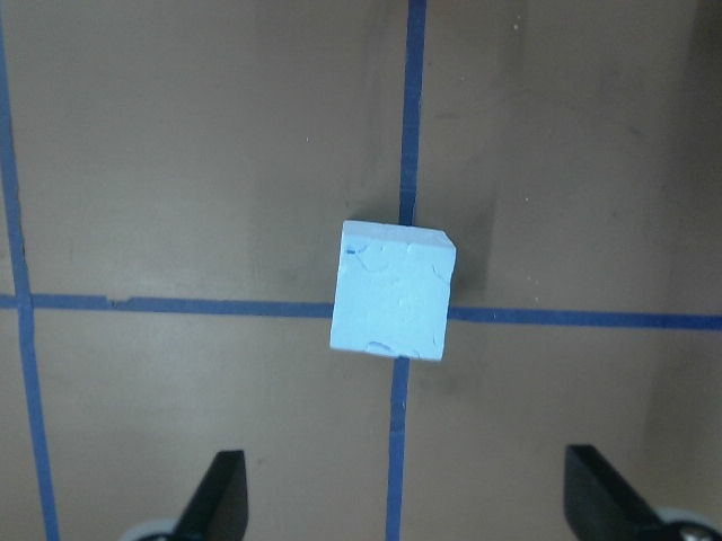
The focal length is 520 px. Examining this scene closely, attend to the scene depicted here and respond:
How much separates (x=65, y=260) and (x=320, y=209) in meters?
0.160

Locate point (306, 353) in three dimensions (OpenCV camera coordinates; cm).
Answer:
(-3.6, 5.2, 32.9)

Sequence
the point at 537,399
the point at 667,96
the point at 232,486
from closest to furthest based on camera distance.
the point at 232,486 < the point at 667,96 < the point at 537,399

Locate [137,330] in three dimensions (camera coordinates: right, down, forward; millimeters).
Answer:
(-142, 38, 328)

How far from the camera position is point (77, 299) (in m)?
0.325

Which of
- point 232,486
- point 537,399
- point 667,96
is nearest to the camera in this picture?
point 232,486

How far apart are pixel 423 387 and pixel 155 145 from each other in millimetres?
217

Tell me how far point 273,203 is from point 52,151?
0.132 meters

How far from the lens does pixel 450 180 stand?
0.990ft

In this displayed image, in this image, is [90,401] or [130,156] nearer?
[130,156]

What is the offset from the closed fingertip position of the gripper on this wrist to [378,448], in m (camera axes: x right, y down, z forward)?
(-0.002, 0.058, 0.183)

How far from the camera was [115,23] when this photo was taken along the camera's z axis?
0.941ft

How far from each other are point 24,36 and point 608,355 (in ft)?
1.272

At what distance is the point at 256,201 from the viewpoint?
0.307 metres

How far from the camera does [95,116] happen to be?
29.9cm

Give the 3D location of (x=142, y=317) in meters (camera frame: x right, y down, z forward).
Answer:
(-0.137, 0.029, 0.326)

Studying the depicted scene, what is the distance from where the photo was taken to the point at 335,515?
35.5 cm

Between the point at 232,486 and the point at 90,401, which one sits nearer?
the point at 232,486

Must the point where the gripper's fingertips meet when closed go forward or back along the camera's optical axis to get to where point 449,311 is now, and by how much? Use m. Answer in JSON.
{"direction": "forward", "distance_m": 0.160}

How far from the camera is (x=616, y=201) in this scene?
0.990 feet

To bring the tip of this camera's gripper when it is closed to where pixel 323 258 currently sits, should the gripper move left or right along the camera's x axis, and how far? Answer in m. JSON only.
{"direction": "left", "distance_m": 0.036}

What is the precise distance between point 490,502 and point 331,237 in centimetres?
20.7

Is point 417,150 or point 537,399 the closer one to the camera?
point 417,150

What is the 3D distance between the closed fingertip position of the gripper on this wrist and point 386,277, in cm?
10.9

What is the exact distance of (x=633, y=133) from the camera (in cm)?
29.3

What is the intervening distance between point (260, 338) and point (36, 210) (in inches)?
6.03

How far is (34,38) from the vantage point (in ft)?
0.951
